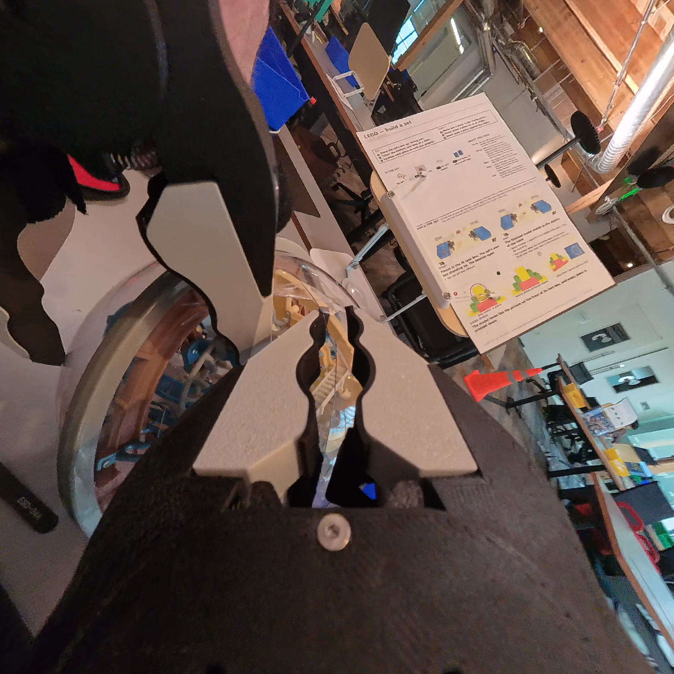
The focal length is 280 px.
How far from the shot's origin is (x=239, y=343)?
11.8 cm

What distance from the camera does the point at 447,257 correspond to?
46.9 centimetres

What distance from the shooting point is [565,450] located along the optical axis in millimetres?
4979

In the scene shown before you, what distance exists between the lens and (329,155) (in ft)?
8.101

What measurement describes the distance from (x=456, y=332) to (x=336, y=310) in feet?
1.076

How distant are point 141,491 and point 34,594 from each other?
0.684 feet

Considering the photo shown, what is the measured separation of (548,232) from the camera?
0.495 meters

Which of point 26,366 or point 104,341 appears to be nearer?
point 104,341

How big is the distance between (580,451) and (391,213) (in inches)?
252.96

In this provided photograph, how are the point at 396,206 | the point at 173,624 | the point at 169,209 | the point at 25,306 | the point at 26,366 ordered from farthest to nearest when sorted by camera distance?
1. the point at 396,206
2. the point at 26,366
3. the point at 25,306
4. the point at 169,209
5. the point at 173,624

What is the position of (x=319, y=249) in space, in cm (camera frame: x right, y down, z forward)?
(-3.5, -17.7, 57.2)

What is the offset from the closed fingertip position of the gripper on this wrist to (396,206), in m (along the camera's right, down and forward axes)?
(0.095, -0.195, 0.302)

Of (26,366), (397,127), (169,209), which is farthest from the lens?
(397,127)

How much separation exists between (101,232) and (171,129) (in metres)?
0.303

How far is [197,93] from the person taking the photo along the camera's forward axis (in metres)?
0.058

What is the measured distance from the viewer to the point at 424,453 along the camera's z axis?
6.7 cm

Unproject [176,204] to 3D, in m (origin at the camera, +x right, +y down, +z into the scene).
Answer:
(-0.042, -0.035, 0.074)

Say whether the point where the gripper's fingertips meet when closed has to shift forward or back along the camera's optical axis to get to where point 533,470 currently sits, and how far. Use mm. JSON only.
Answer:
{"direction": "back", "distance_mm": 89}

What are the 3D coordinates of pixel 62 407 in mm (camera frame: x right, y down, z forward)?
(-132, 34, 136)

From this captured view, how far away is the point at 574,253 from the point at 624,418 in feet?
14.841

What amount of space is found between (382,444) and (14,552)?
0.244 metres

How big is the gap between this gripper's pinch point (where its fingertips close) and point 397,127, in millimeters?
522

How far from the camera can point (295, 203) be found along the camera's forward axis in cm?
59.2

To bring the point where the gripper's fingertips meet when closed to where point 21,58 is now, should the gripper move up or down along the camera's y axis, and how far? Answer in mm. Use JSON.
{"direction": "up", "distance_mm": 34}

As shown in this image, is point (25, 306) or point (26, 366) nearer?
point (25, 306)

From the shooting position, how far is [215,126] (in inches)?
2.45

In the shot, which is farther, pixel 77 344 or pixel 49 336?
pixel 77 344
